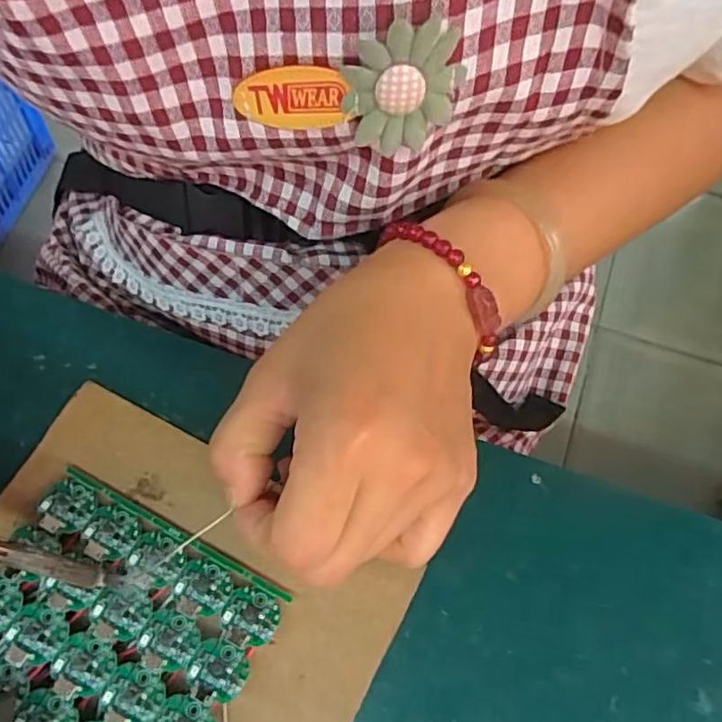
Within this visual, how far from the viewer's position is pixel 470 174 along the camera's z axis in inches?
10.45

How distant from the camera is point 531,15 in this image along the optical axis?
19.5cm

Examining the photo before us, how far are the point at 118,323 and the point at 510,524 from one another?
0.20 m

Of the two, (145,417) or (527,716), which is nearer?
(527,716)

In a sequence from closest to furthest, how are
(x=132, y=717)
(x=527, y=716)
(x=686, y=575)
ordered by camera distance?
(x=132, y=717)
(x=527, y=716)
(x=686, y=575)

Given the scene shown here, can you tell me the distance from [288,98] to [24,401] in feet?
0.56

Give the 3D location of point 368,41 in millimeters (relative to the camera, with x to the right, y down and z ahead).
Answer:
(1, -90, 190)

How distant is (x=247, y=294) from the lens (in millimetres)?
327

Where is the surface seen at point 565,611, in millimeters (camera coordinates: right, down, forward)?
(81, 102, 238)

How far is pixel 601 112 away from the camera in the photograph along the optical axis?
23.7 centimetres

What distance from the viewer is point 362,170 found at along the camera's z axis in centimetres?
23.6

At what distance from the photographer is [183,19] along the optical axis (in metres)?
0.20

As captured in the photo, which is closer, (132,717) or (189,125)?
(132,717)

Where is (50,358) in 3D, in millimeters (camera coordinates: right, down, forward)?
(-143, 0, 271)

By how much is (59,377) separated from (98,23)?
144 millimetres

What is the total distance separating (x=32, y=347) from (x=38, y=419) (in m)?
0.04

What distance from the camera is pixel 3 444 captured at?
0.25 meters

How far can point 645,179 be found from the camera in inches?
11.11

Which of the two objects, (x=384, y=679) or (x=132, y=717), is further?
(x=384, y=679)

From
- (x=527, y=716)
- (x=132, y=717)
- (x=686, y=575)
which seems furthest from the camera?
(x=686, y=575)

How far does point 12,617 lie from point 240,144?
7.65 inches

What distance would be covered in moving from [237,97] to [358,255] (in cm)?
12.0

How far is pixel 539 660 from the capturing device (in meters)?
0.23
